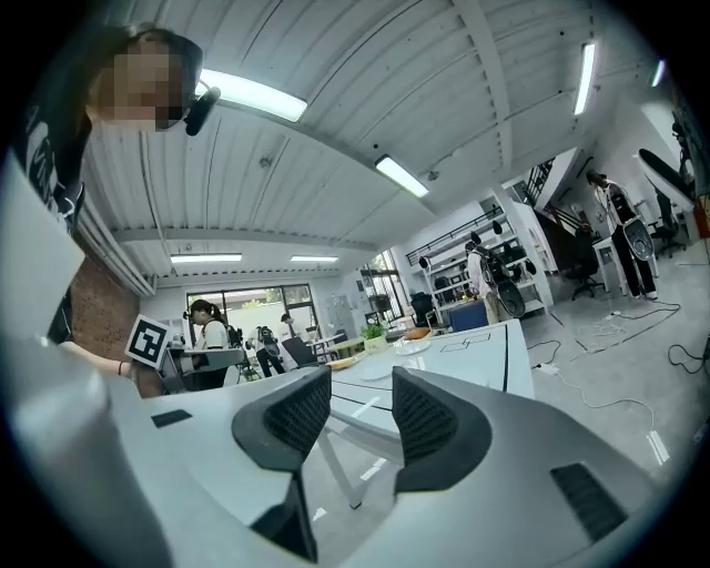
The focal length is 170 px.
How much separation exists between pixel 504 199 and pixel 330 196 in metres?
3.392

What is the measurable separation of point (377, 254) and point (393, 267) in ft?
4.310

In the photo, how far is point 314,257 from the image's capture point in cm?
359.9

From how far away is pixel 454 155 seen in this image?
1769 millimetres

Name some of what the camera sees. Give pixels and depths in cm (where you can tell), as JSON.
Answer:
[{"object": "plate", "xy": [409, 347]}, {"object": "table", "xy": [467, 352], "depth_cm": 44.6}]

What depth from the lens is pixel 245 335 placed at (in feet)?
12.394

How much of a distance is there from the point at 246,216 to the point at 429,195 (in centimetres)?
344.7

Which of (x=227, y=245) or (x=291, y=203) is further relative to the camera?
(x=227, y=245)

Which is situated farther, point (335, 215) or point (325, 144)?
point (335, 215)

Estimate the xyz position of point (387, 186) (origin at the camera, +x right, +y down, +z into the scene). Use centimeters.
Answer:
(50.3, -168.8, 256.0)

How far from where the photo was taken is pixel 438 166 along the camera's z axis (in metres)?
2.282

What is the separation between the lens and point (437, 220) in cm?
382.1

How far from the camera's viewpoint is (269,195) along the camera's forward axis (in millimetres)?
2015

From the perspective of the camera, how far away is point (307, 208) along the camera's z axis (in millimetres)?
2545

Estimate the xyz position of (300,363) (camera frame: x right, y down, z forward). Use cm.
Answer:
(-67.7, 90.0, 179.8)

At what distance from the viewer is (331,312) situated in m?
4.701

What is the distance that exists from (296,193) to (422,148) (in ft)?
6.278
